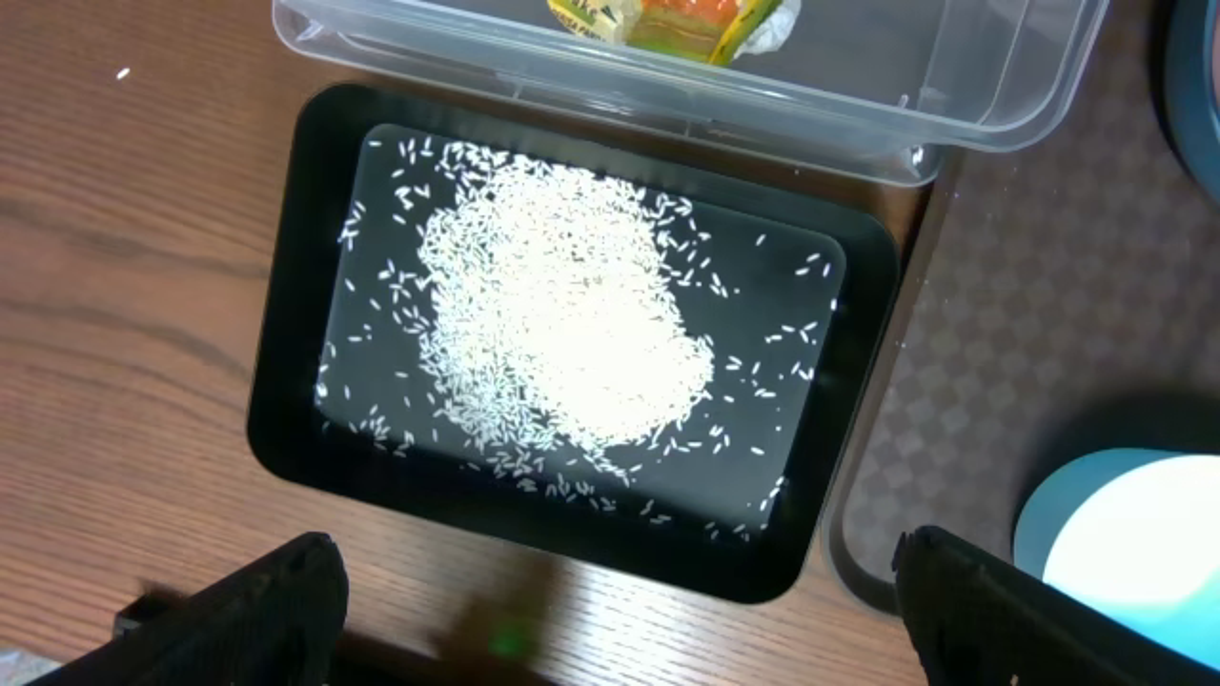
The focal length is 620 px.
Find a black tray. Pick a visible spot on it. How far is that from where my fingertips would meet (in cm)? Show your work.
Where the fingertips would meet: at (608, 563), depth ≈ 9.5 cm
Black tray: at (744, 570), depth ≈ 31.6 cm
Forward = object depth - fingertip depth = 31.6 - 9.5 = 22.1 cm
Right of the fingertips ≈ 6.7 cm
Down from the fingertips ≈ 8.2 cm
Distance = sqrt(forward^2 + right^2 + down^2) = sqrt(22.1^2 + 6.7^2 + 8.2^2) = 24.5 cm
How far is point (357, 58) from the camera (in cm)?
30.3
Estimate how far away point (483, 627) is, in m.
0.34
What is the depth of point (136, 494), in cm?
34.5
